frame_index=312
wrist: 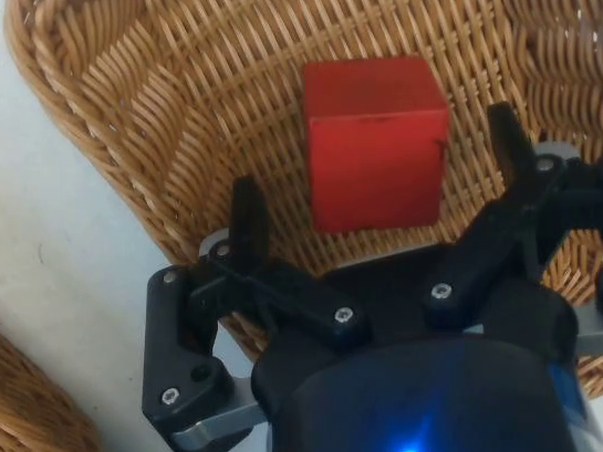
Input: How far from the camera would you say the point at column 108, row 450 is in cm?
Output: 43.6 centimetres.
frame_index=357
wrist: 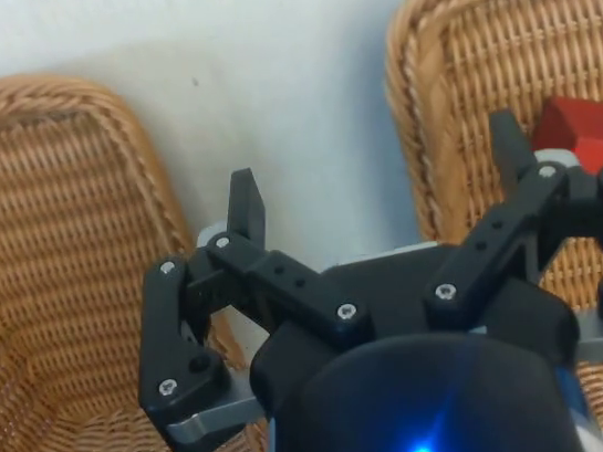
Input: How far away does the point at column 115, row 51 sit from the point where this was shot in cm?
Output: 35.6 centimetres.
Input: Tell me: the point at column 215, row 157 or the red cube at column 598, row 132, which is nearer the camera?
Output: The red cube at column 598, row 132.
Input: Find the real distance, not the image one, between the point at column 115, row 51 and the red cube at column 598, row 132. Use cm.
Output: 24.1 centimetres.
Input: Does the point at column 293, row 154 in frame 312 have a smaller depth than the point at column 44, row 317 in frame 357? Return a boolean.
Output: True
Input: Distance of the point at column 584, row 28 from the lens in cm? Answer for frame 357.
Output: 33.5 centimetres.
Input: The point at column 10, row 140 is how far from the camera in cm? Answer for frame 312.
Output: 30.3 centimetres.
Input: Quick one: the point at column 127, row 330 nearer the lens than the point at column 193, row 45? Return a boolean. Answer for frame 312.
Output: False
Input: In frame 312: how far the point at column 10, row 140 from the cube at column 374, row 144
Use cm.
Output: 16.9 centimetres.
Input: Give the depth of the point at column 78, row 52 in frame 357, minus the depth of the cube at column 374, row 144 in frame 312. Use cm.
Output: 11.8 centimetres.
